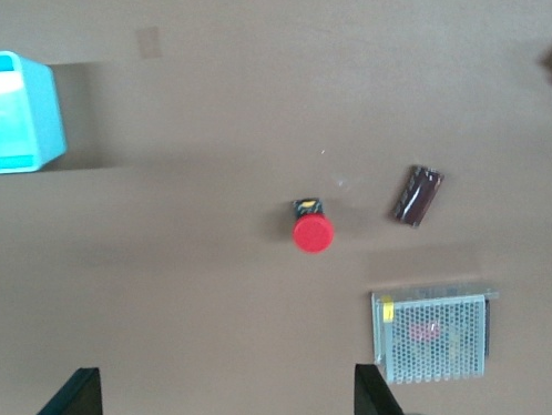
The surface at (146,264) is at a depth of 49.5 cm.
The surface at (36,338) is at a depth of 52.0 cm.
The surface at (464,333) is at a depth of 48.3 cm.
